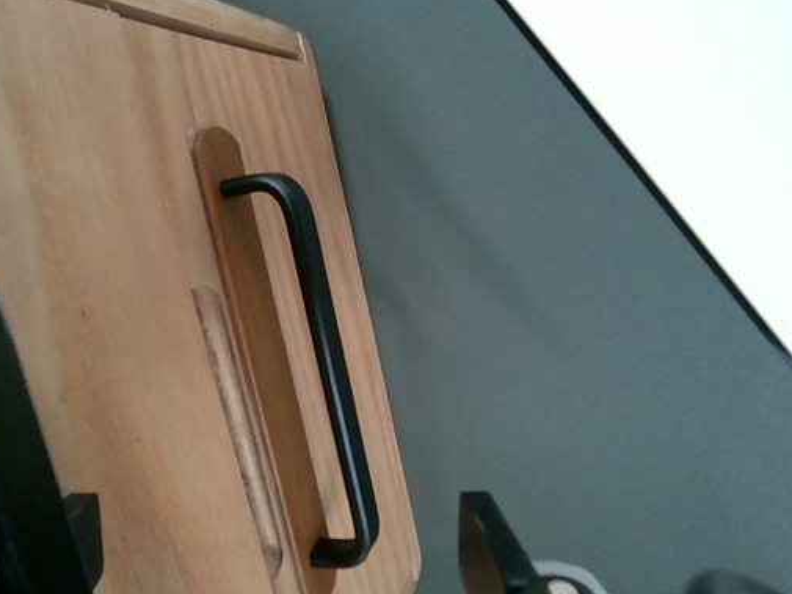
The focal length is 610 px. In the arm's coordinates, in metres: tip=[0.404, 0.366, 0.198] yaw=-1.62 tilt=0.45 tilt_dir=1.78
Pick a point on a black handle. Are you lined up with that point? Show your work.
Black handle: at (331, 554)
Spot straight below the gripper: (457, 302)
Gap right in the picture: about -0.023 m
Gap up in the picture: about -0.082 m
Picture right, in the arm's axes = (cos(yaw), sin(yaw)) = (cos(-1.62), sin(-1.62)) = (-0.049, -0.999)
Picture up, in the arm's axes = (-sin(yaw), cos(yaw)) = (0.999, -0.049)
Move = gap right * picture right + gap up * picture up = -0.023 * (-0.049, -0.999) + (-0.082) * (0.999, -0.049) = (-0.081, 0.027) m
New position = tip + move = (0.404, 0.366) + (-0.081, 0.027) = (0.323, 0.393) m
Distance to move = sqrt((-0.081)^2 + 0.027^2) = 0.085 m
Lined up (within 0.02 m)? 0.085 >= 0.02, so no
